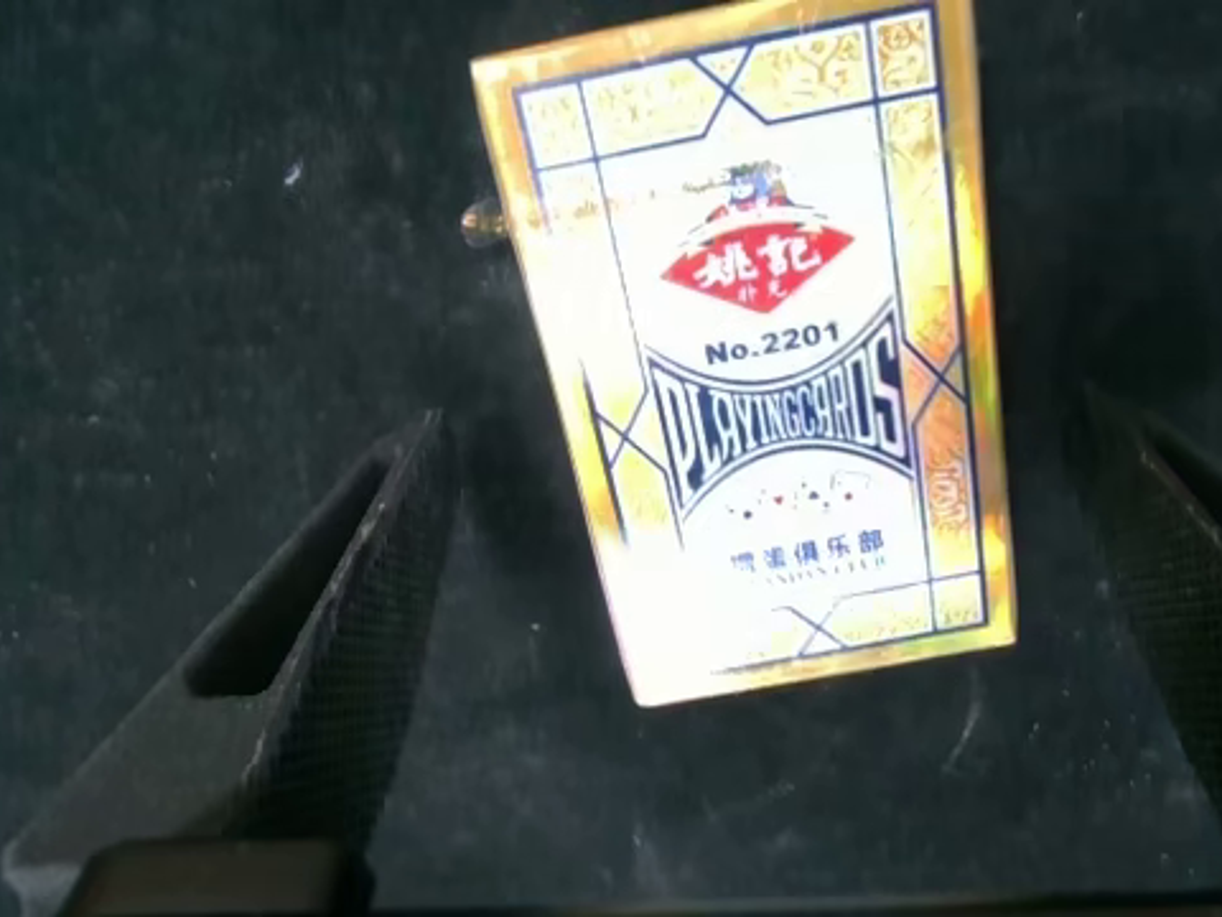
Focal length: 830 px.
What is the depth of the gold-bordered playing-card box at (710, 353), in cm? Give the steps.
Physical size ≈ 6.0 cm
Endpoints: (553, 382), (991, 302)
Apparent size = √((991 - 553)² + (382 - 302)²) = 445 px
Distance = focal length × physical size / apparent size = 830 × 6.0 / 445 = 11.2 cm
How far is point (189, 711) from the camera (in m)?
0.073
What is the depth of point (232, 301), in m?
0.125
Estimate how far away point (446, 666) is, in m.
0.148
